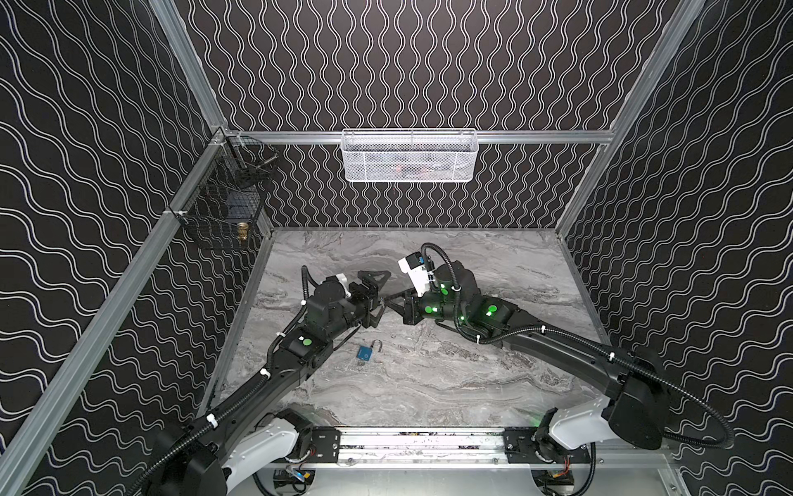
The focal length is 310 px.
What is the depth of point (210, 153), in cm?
86.8
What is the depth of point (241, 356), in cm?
90.6
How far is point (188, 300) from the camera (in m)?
0.803
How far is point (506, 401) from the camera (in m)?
0.830
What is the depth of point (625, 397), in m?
0.409
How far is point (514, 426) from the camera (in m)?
0.788
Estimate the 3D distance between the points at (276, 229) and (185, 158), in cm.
47.8
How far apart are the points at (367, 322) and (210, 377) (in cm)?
56.8
